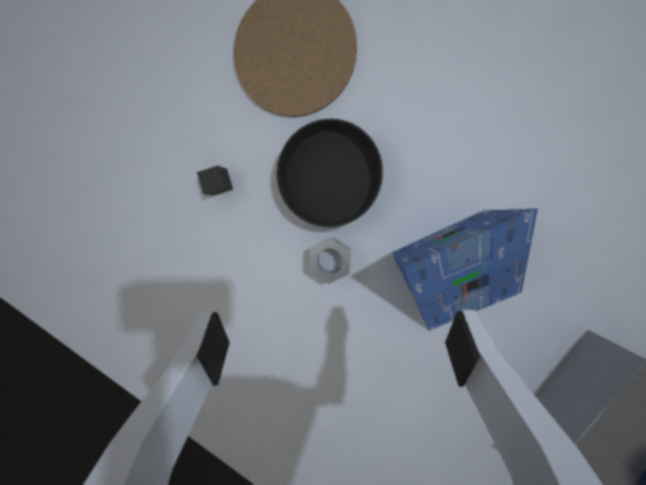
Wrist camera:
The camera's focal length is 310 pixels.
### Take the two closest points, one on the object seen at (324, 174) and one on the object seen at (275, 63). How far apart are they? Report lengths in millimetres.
14 millimeters.

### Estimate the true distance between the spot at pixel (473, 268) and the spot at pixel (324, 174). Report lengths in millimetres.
131 millimeters.

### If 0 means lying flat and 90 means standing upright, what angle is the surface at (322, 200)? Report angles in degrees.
0 degrees.

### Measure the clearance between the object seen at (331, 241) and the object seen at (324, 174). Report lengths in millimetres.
9 millimeters.

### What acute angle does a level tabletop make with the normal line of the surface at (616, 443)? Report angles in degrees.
90 degrees.

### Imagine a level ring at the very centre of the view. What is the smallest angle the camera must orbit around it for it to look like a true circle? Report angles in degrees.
8 degrees.

